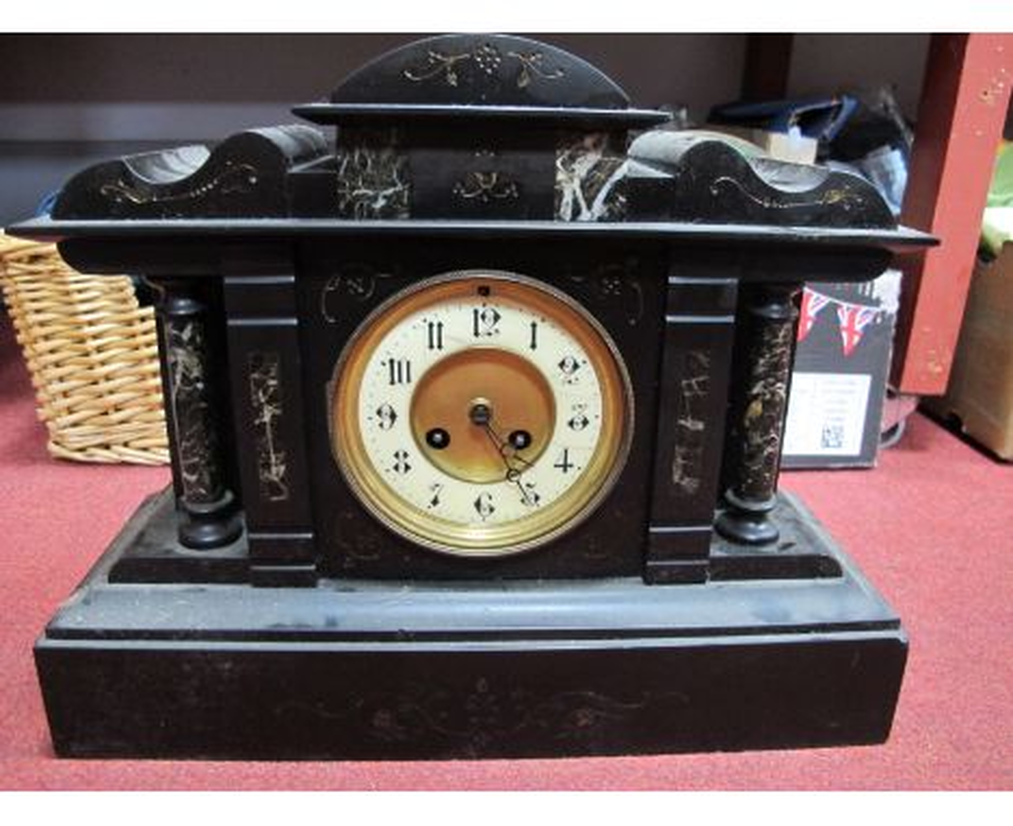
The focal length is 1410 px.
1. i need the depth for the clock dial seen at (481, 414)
I'd say 65.0 centimetres.
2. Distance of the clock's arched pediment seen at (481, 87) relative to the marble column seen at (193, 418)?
The distance is about 20.4 centimetres.
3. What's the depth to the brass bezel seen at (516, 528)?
Around 66.7 centimetres.
